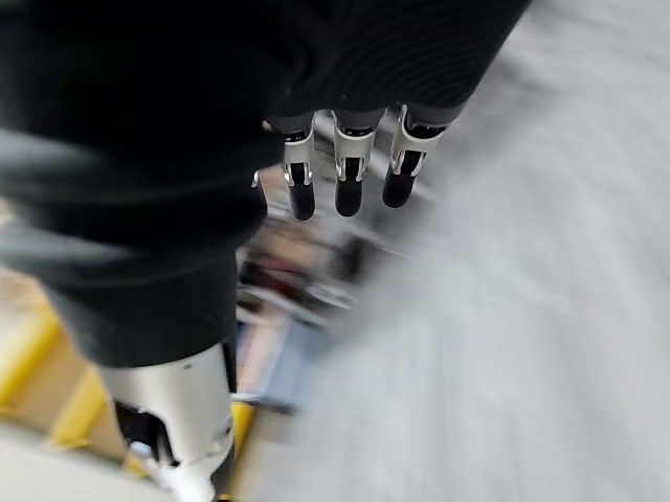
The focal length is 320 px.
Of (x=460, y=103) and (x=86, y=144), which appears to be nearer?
(x=86, y=144)

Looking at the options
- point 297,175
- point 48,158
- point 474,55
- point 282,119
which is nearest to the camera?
point 48,158

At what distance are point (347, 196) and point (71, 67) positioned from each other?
13.7 cm

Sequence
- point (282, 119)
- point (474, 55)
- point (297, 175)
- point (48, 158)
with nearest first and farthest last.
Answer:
point (48, 158) → point (474, 55) → point (282, 119) → point (297, 175)

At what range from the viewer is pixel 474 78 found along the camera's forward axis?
70mm

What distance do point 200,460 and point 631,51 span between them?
1291 millimetres

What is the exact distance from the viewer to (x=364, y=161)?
15.3 cm

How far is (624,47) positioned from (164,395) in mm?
1313

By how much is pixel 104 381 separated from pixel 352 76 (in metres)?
0.080

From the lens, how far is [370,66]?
0.197 ft

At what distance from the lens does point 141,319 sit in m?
0.058

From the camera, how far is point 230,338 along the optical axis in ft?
0.248

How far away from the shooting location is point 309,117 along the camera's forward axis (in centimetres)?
10.4

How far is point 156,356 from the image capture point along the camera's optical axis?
0.207 feet

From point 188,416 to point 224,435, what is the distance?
0.018 m

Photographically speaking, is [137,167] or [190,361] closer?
[137,167]

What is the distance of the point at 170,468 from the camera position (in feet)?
0.255

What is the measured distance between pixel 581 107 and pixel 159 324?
1200 mm

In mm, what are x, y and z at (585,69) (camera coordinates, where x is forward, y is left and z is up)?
(916, -771, 568)

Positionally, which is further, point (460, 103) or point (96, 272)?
point (460, 103)

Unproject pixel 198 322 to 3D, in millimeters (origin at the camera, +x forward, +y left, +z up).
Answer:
(65, 26, -12)

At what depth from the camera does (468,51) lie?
2.43 inches

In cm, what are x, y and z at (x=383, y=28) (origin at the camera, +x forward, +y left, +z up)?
(5.4, -1.0, 4.0)
